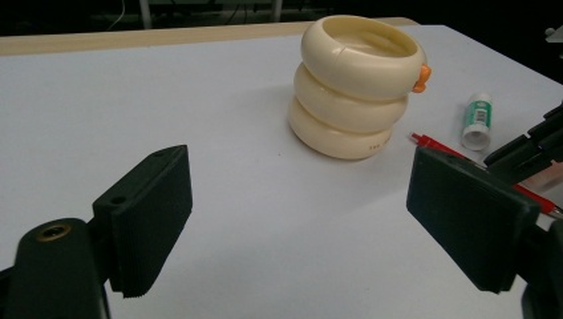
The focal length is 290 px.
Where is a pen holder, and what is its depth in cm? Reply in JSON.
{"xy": [363, 68], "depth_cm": 20.3}
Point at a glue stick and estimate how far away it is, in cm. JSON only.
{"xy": [476, 138], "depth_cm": 30.0}
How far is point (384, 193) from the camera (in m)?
0.245
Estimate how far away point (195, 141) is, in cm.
25.7
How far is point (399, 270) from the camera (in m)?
0.197
